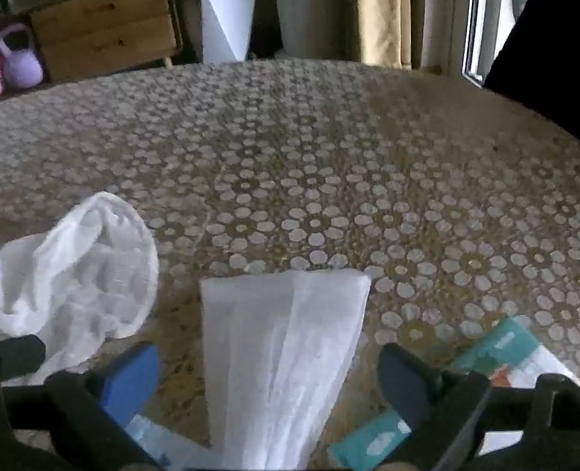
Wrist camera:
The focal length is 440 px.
what depth is the surface at column 485, row 390 at
Roughly is fine.
Answer: 8 centimeters
From where this photo was taken, how far away is the surface at column 350, row 284? Roughly is fine.
Answer: 21 centimeters
What's the camera's distance to the surface at column 368, row 459? Roughly is fine.
Answer: 15 centimeters
